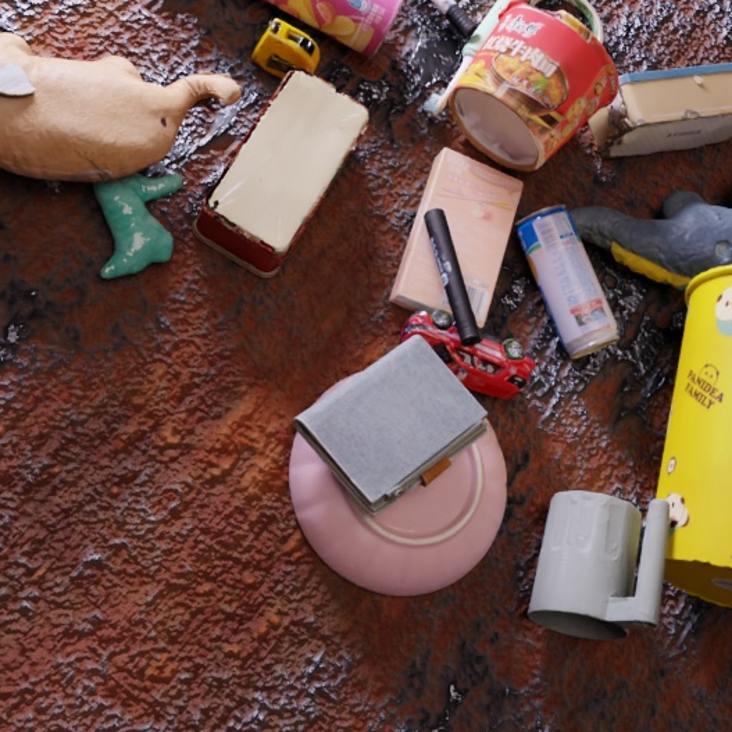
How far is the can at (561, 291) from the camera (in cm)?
117.0
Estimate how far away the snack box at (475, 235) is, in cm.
115.9
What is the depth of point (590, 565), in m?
1.008
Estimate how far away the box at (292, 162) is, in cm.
109.3
